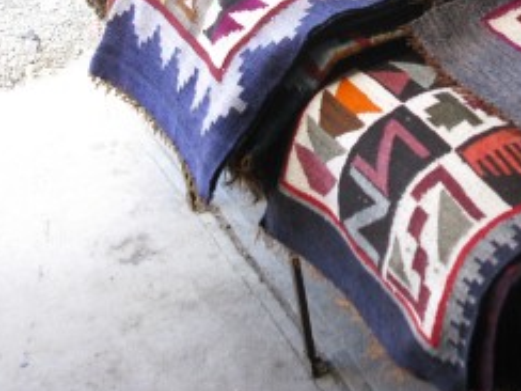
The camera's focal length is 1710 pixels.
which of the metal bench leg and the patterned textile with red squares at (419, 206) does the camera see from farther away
The metal bench leg
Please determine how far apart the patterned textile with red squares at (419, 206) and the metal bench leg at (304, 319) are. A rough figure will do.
0.7 metres
